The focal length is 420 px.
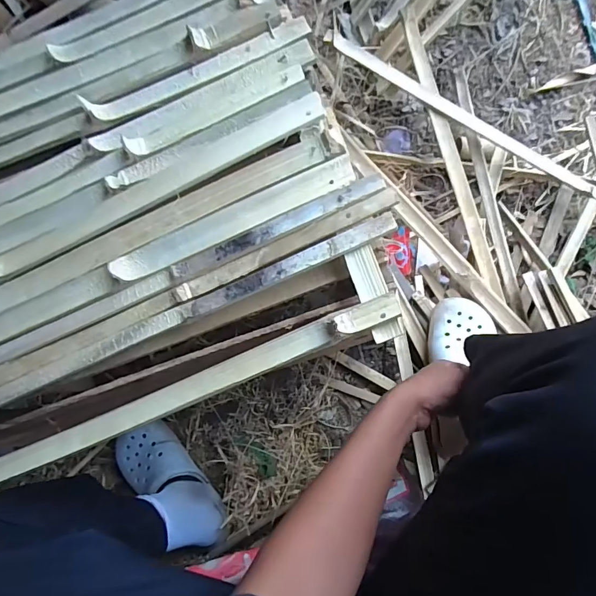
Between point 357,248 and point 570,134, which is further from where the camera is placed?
point 570,134

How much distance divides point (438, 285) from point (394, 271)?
84 mm

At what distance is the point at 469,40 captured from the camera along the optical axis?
2.855 feet

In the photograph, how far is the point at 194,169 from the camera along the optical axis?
1.590 feet

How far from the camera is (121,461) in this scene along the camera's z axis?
751 millimetres

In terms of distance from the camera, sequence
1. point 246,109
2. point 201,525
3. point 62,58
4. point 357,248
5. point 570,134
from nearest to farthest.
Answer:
1. point 357,248
2. point 246,109
3. point 62,58
4. point 201,525
5. point 570,134

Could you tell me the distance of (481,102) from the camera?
0.846 meters

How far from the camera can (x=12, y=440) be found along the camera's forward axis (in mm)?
510

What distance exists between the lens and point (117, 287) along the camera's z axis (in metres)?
0.466

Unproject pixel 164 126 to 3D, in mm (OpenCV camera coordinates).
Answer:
(-145, -185, 509)

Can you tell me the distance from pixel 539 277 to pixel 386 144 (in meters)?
0.385

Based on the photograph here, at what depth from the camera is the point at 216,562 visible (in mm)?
508

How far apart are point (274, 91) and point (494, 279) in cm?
48.1

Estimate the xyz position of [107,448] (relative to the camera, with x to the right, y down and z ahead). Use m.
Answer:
(-0.362, 0.296, 0.817)

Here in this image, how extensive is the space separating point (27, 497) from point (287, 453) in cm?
39.6

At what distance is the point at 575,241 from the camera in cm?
72.1

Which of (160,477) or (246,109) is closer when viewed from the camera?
(246,109)

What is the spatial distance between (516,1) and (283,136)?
0.709m

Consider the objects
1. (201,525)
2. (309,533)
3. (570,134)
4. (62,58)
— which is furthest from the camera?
(570,134)

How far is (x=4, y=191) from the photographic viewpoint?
20.49 inches

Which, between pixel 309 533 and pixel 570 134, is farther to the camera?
pixel 570 134

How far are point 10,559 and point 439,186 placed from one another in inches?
33.00

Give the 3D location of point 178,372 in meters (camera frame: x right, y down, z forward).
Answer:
(-0.134, 0.089, 0.487)
